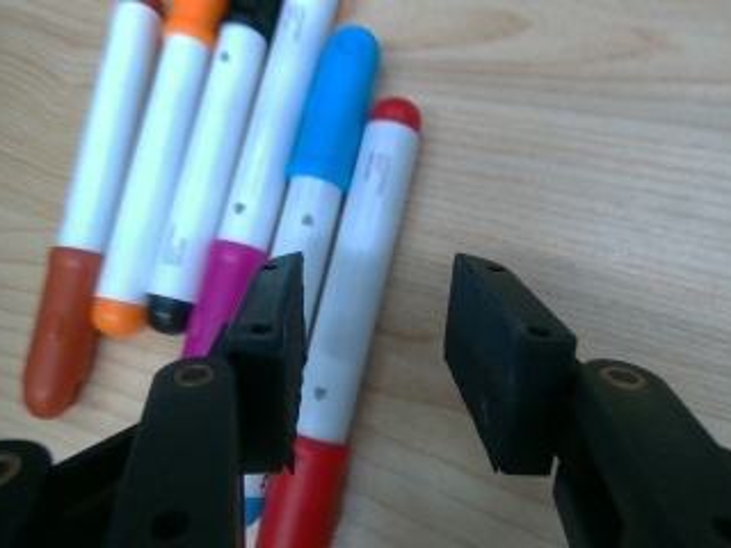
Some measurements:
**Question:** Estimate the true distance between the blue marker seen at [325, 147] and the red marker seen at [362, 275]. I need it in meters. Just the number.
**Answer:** 0.036

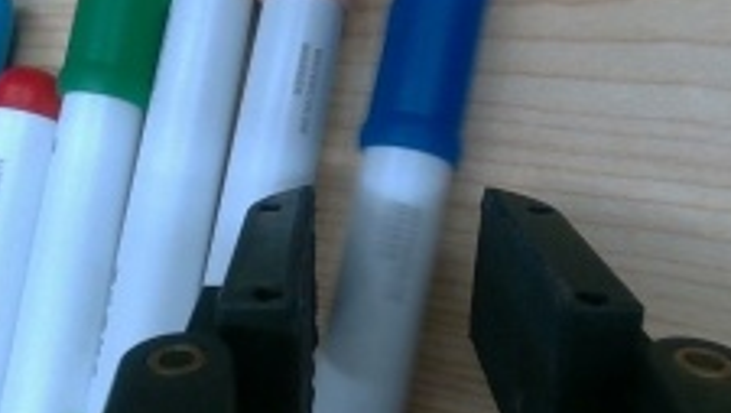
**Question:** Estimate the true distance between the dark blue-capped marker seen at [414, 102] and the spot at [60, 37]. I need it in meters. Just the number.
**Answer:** 0.076

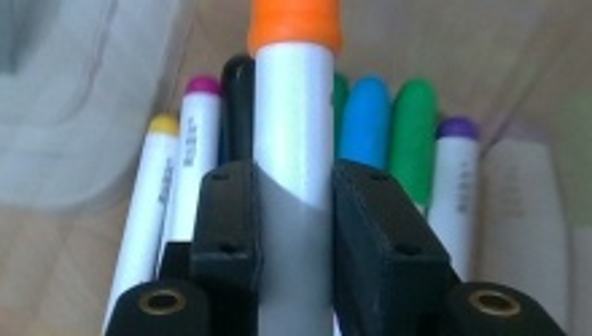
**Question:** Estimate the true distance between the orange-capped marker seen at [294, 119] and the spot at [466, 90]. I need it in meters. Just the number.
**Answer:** 0.155

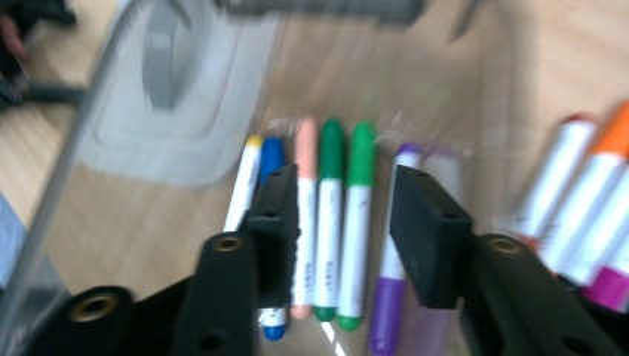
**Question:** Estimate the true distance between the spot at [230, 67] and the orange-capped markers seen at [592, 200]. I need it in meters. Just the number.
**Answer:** 0.276

